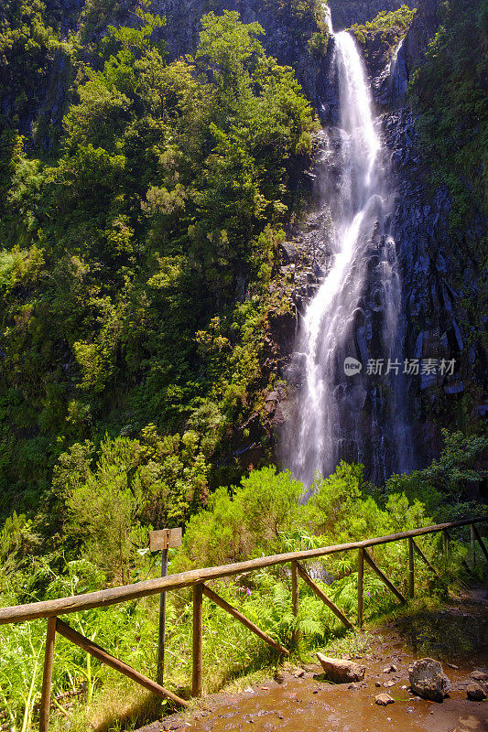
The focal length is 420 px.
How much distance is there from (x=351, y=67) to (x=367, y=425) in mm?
19597

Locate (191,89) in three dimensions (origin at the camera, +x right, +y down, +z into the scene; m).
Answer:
(-2.65, -14.04, 21.27)

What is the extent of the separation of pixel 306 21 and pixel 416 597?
2843 cm

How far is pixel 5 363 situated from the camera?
18.4 m

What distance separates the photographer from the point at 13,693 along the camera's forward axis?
328cm

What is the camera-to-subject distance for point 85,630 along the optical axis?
408 centimetres

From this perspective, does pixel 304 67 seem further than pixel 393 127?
Yes

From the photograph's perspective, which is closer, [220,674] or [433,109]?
[220,674]

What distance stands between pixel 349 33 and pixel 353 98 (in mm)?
5496

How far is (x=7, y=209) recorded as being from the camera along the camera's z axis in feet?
77.0

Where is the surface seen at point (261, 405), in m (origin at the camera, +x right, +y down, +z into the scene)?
(0.52, 1.20, 12.65)

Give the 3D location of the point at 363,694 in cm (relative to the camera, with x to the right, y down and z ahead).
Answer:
(96, 264, 337)

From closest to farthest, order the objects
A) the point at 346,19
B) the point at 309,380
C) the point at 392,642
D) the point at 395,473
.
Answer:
the point at 392,642 < the point at 395,473 < the point at 309,380 < the point at 346,19

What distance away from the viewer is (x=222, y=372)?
43.8ft

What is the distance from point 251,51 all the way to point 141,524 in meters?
22.0

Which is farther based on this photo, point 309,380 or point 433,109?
point 433,109

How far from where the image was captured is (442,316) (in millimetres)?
12000

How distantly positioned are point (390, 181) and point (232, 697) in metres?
17.0

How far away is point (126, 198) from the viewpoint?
2027 centimetres

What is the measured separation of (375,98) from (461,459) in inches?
700

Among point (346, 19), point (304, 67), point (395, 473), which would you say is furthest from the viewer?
point (346, 19)

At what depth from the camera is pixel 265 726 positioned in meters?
2.97

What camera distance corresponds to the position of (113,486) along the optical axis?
9.62m
